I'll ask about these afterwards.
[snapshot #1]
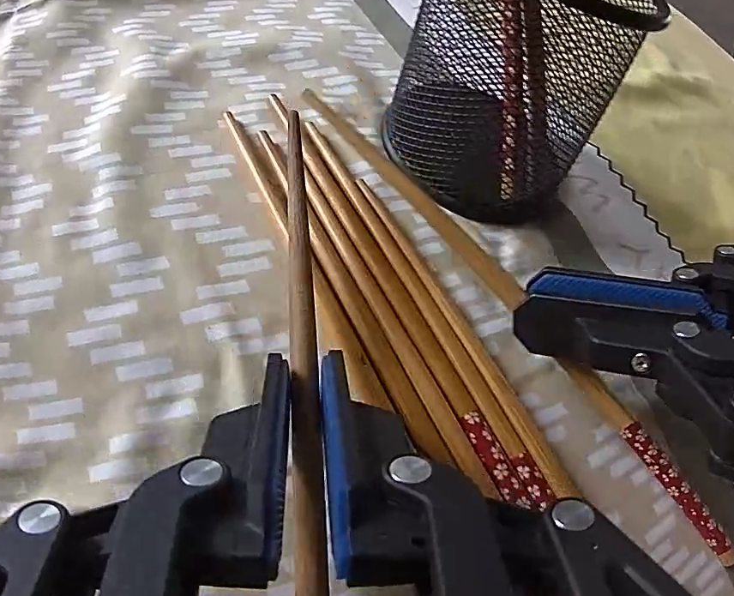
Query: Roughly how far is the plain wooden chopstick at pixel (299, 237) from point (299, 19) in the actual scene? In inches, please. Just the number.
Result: 6.3
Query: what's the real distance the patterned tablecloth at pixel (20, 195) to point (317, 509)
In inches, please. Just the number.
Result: 5.7
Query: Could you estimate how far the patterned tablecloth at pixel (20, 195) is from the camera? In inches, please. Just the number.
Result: 6.0
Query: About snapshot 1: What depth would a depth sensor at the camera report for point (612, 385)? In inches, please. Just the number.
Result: 6.7
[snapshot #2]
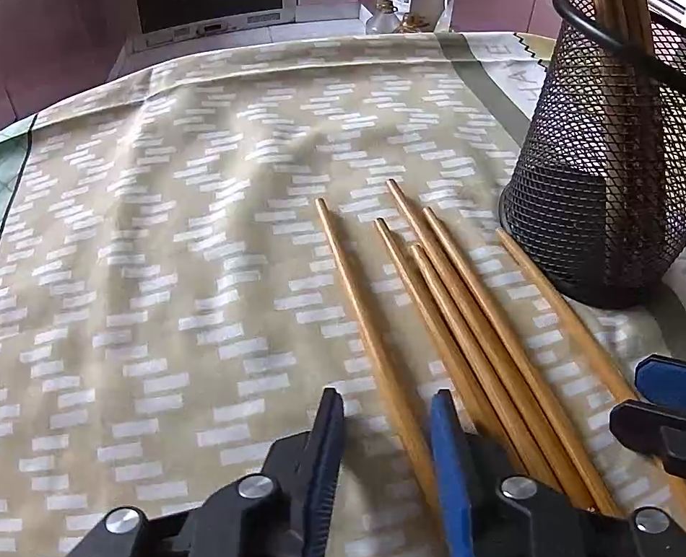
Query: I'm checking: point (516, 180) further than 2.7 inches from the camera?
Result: yes
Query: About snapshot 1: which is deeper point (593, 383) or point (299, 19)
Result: point (299, 19)
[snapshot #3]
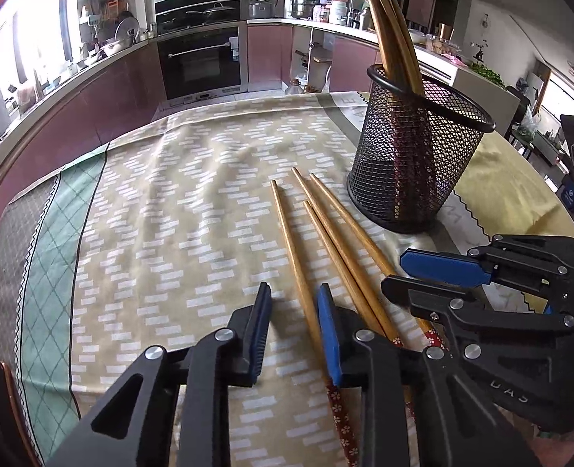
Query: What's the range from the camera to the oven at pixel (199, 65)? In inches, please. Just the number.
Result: 65.5
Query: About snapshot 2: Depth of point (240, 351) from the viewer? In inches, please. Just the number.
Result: 5.5
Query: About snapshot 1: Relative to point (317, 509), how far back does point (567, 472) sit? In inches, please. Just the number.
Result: 1.5
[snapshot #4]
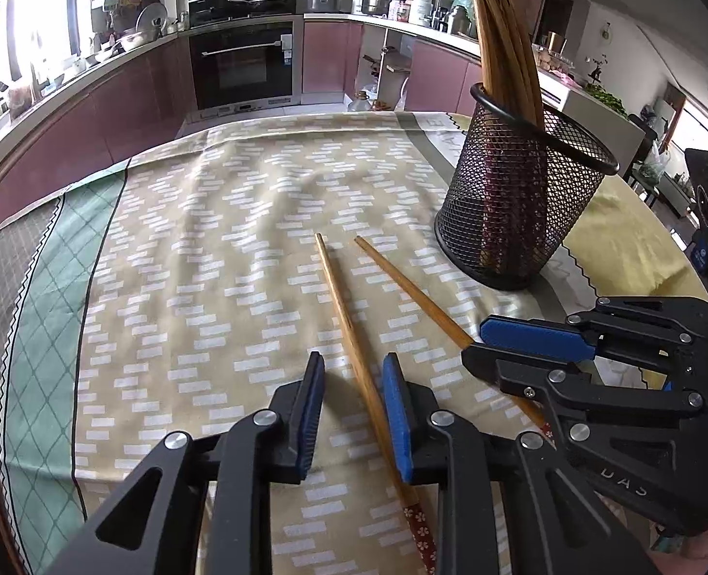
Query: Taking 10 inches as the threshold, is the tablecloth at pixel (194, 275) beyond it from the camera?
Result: no
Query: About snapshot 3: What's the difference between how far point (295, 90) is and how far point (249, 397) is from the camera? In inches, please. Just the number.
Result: 54.7
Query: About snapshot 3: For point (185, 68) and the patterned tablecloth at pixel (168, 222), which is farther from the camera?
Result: point (185, 68)
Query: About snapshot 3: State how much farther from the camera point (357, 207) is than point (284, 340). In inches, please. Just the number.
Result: 2.2
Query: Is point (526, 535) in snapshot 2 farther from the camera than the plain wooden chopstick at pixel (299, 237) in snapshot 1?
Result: no
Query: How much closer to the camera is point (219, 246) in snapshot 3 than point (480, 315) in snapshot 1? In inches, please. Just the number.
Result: 1.1
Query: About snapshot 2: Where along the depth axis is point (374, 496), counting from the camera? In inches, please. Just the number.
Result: 4.4
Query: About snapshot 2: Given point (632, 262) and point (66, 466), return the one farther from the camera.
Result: point (632, 262)
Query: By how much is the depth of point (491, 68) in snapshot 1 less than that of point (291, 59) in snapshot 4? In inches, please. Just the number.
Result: 60.5
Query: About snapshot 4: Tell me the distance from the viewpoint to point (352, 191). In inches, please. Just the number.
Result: 8.0
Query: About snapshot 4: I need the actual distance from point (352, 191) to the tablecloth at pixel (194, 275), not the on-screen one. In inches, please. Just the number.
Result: 4.7
